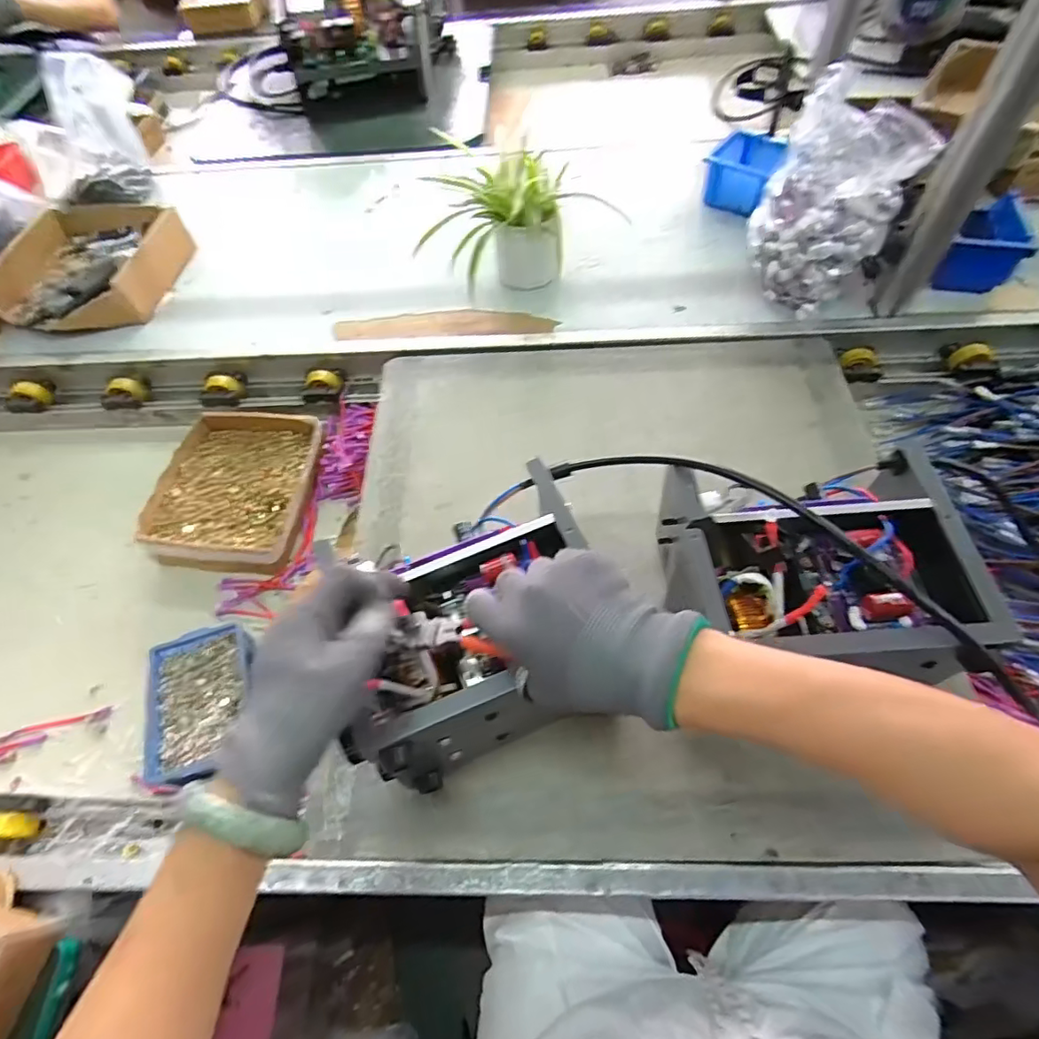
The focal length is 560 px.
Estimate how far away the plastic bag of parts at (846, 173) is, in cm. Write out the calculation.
Opposite edges: (891, 102), (768, 298)
Physical size ≈ 29.6 cm
Size in the image = sqrt((891 - 768)^2 + (298 - 102)^2) = 231 px
Depth = focal length * physical size / size in the image = 560 * 29.6 / 231 = 71.8 cm
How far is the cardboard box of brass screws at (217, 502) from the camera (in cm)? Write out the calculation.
Opposite edges: (147, 499), (310, 499)
Physical size ≈ 21.7 cm
Size in the image = 310 - 147 = 163 px
Depth = focal length * physical size / size in the image = 560 * 21.7 / 163 = 74.6 cm
